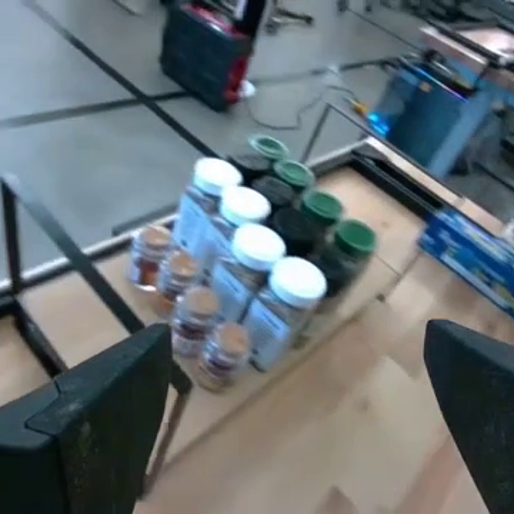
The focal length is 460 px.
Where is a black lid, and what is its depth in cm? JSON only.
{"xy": [300, 233], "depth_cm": 41.9}
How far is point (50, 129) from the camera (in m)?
2.102
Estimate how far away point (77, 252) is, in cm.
28.7
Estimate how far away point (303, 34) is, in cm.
420.2
